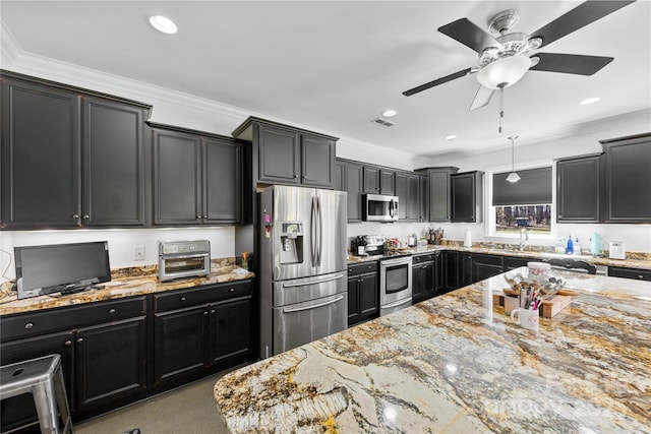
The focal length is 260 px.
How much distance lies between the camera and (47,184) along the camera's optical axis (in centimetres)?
197

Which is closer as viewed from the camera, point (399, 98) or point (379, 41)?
point (379, 41)

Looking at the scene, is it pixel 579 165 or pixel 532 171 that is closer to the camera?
pixel 579 165

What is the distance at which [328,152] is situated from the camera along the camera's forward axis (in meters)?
3.36

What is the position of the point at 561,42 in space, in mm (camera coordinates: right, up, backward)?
(1817, 1344, -2000)

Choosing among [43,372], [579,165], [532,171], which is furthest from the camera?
[532,171]

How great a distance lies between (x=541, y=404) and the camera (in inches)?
30.4

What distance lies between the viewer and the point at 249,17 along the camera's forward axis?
69.9 inches

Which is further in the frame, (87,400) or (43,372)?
(87,400)

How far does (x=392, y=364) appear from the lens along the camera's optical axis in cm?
98

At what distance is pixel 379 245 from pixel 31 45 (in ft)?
14.2

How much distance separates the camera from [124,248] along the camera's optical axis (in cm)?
254

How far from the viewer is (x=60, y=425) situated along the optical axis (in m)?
1.80

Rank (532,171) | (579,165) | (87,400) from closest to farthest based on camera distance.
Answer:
(87,400) → (579,165) → (532,171)

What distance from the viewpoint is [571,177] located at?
3.79m

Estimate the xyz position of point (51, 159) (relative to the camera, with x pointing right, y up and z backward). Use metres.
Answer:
(-2.09, 0.44, -1.98)

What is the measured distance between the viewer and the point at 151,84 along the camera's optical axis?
2645 mm

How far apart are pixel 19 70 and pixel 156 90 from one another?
3.15 ft

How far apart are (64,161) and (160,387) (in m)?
2.00

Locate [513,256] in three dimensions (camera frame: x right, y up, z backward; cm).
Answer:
(288, -61, -399)

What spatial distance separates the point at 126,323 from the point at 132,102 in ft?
6.15

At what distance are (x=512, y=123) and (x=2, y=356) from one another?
5.60 metres

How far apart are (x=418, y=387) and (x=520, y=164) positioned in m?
5.19
